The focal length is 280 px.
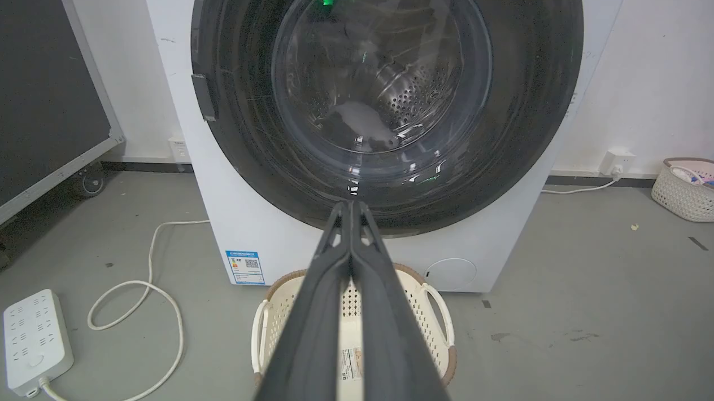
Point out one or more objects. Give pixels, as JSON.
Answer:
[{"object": "glass", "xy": [385, 98]}]

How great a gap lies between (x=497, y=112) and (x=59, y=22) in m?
1.220

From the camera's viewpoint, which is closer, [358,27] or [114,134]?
[358,27]

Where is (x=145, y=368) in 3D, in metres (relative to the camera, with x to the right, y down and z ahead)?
(-0.415, 0.330, 0.523)

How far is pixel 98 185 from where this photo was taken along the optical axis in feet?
3.259

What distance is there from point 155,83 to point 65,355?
2.778ft

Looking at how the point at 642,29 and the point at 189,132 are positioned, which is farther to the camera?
the point at 642,29

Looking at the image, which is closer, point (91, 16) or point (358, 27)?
point (358, 27)

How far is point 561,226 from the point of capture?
2.971 feet

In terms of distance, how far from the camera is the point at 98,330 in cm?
58.0

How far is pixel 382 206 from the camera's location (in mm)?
466

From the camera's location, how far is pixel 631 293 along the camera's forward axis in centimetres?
69.0

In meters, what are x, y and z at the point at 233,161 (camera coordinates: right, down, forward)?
(-0.194, -0.061, 0.425)

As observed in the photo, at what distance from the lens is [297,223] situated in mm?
536

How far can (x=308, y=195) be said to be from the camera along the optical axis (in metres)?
0.458

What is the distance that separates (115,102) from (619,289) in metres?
1.713

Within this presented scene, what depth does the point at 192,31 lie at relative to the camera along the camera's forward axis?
1.071ft

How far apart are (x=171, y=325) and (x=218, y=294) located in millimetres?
110
